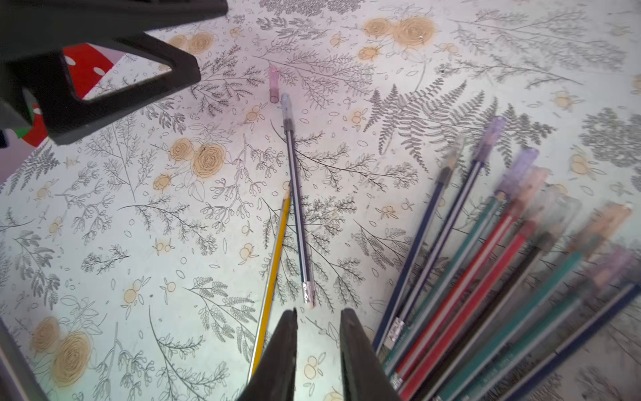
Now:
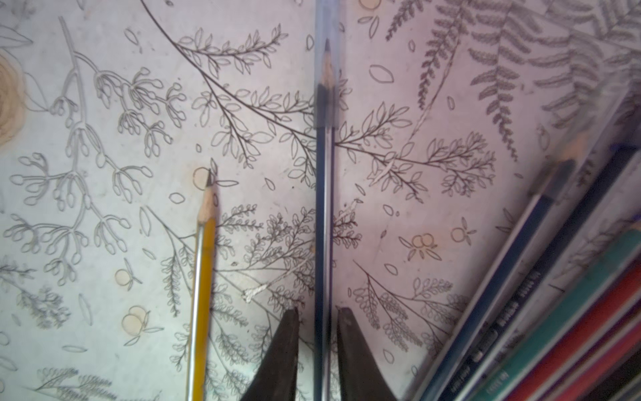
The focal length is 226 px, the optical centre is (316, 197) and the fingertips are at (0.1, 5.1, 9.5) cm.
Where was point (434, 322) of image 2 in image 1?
[398, 252]
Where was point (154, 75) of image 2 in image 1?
[273, 149]
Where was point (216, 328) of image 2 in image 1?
[284, 255]
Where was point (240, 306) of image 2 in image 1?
[297, 243]
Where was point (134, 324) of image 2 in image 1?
[245, 253]
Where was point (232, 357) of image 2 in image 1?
[290, 272]
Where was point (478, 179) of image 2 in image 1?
[411, 181]
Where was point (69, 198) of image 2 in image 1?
[230, 195]
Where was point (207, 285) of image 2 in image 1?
[282, 232]
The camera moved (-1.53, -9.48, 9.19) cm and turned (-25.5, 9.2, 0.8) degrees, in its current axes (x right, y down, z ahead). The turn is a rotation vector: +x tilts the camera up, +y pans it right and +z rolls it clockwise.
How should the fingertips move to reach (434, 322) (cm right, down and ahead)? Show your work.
Match in image 1: (398, 252)
Lens distortion: small
Corrected for the turn = (398, 252) rotated by (25.5, -9.2, -0.8) degrees = (358, 148)
Disparity in y = 148 - 322 = -174 px
Pixels from centre = 148 - 197 = -49 px
Depth = (focal length · move down - pixels from centre · move ahead) / disparity = (226 · (-9.48) - (-49) · 9.19) / (-174) = (-2142.48 - (-450.31)) / (-174) = -1692.17 / (-174) = 9.7 cm
Right of the camera ≈ 5.1 cm
Down from the camera ≈ 5.0 cm
From the fingertips = (right, down, depth) - fingertips = (5.1, 5.0, 9.7) - (0.1, 5.1, 9.5) = (5.0, -0.1, 0.2) cm
If I closed now, would that point be between the fingertips? no
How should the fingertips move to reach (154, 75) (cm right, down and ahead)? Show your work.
Match in image 1: (273, 149)
Lens distortion: small
Corrected for the turn = (273, 149) rotated by (25.5, -9.2, -0.8) degrees = (216, 18)
Disparity in x = 216 - 154 = 62 px
Pixels from centre = 216 - 316 = -100 px
Depth = (focal length · move right - pixels from centre · move ahead) / disparity = (226 · (-1.53) - (-100) · 9.19) / 62 = (-345.78 - (-919)) / 62 = 573.22 / 62 = 9.2 cm
Right of the camera ≈ -6.6 cm
Down from the camera ≈ -4.7 cm
From the fingertips = (right, down, depth) - fingertips = (-6.6, -4.7, 9.2) - (0.1, 5.1, 9.5) = (-6.7, -9.8, -0.3) cm
If I closed now, would that point be between the fingertips? no
